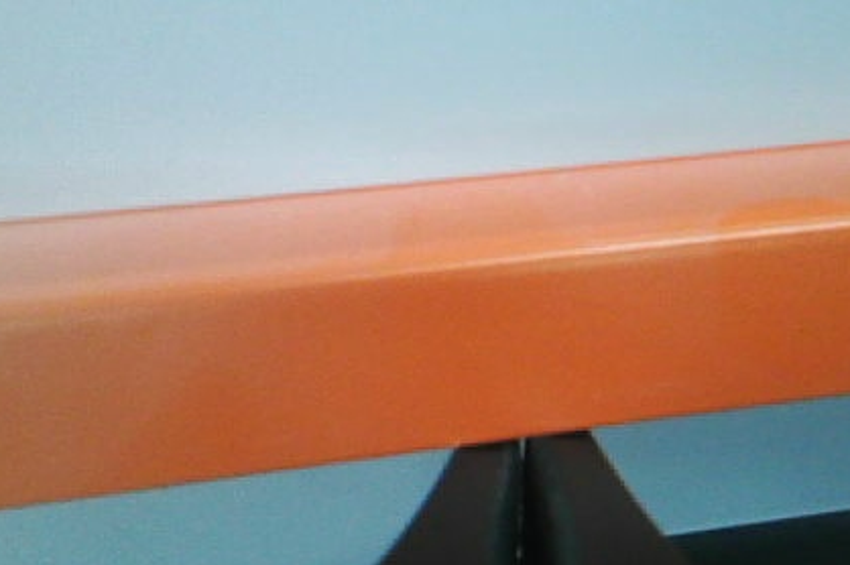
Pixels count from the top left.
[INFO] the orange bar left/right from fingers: Left by 0.2 cm
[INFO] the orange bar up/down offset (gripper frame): Up by 2.0 cm
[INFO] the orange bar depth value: 10.4 cm
